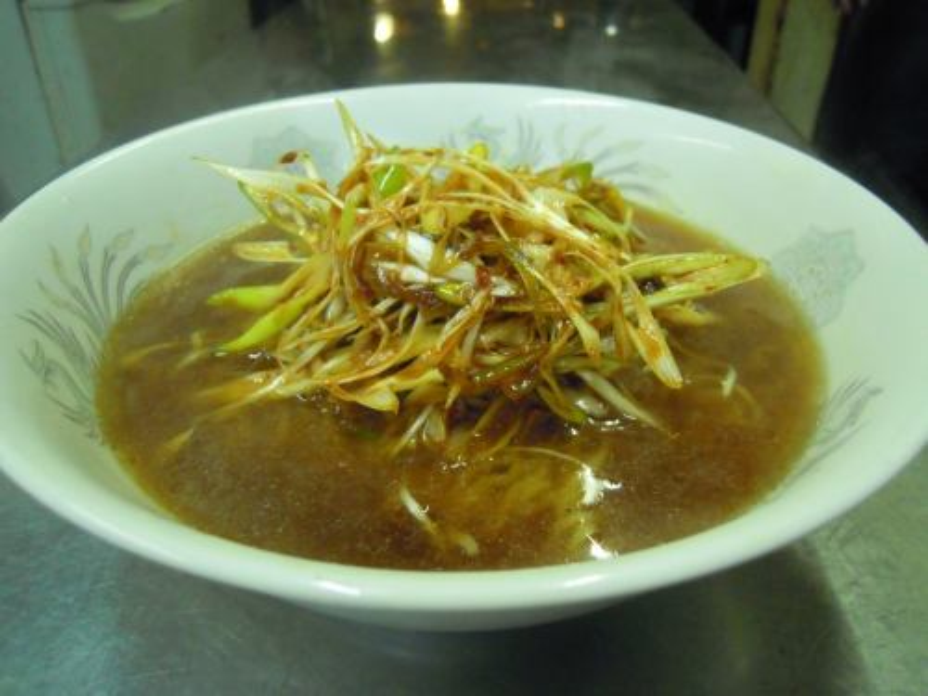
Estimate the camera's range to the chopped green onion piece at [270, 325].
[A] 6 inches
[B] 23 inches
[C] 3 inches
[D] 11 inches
[D]
